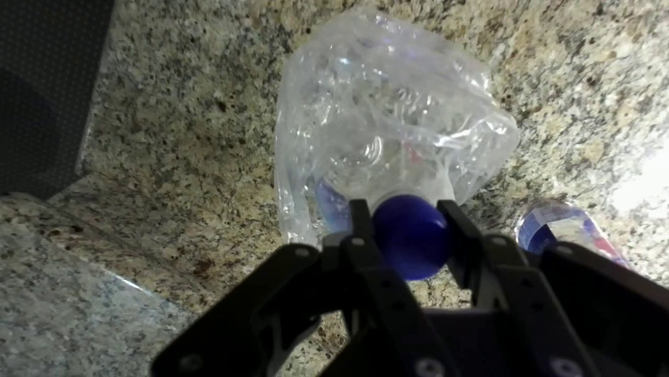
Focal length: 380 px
nearer the camera, the spot at pixel x=81, y=112 or the spot at pixel x=413, y=333:
the spot at pixel x=413, y=333
the spot at pixel x=152, y=65 distance from viewpoint:
39.0 cm
depth to the spot at pixel x=59, y=325:
41.8 cm
camera-to-spot at pixel x=631, y=16 distance:
31.9 cm
depth separation the spot at pixel x=99, y=267 to the spot at pixel x=84, y=115:
5.9 cm
the spot at pixel x=84, y=115 → the spot at pixel x=152, y=65 length:
11.1 cm
distance the spot at pixel x=413, y=333 to the spot at pixel x=59, y=325:
48.0 cm
the spot at pixel x=81, y=112–the spot at pixel x=631, y=16 distance:
54.2 cm
